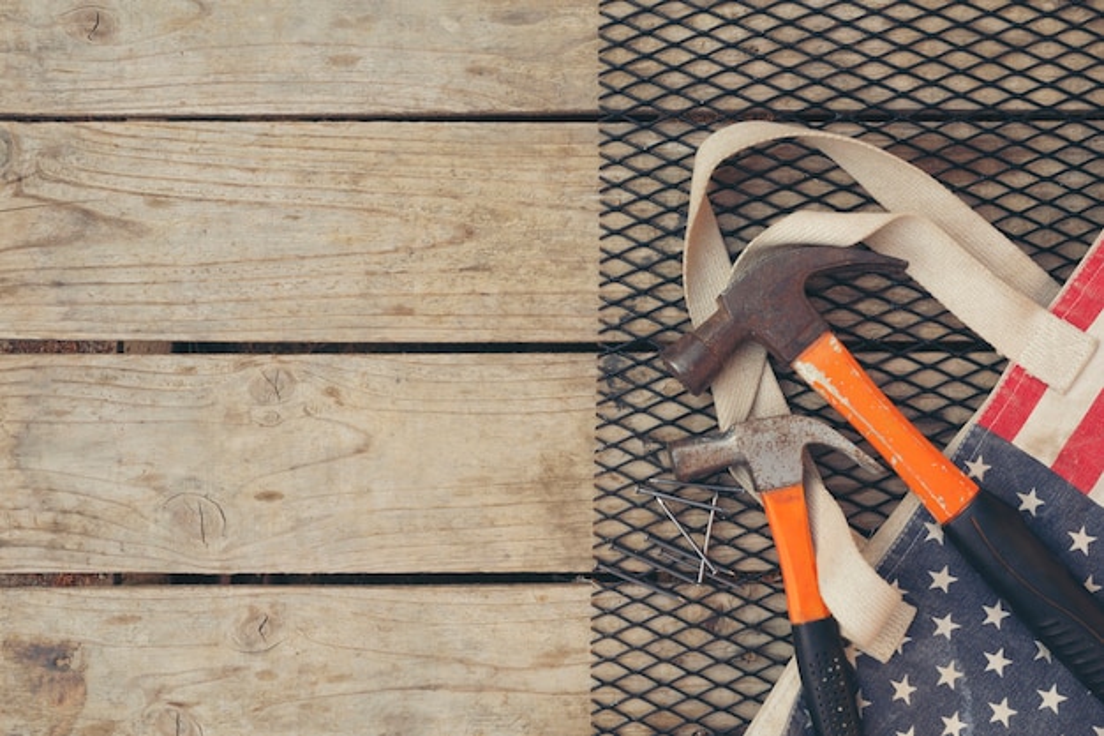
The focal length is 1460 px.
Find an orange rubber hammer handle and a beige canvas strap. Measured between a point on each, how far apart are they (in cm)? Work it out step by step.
Orange rubber hammer handle: pixel (886, 428), depth ~ 79.4 cm
Beige canvas strap: pixel (932, 260), depth ~ 81.5 cm
Difference across the image ~ 9.7 cm
Depth difference = 81.5 - 79.4 = 2.1 cm
Total distance = sqrt(difference across the image**2 + depth difference**2) = sqrt(9.7**2 + 2.1**2) = 9.9 cm
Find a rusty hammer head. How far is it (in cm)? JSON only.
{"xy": [766, 309], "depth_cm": 80.1}
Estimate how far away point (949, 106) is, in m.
0.843
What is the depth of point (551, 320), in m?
0.850
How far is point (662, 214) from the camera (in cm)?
84.9
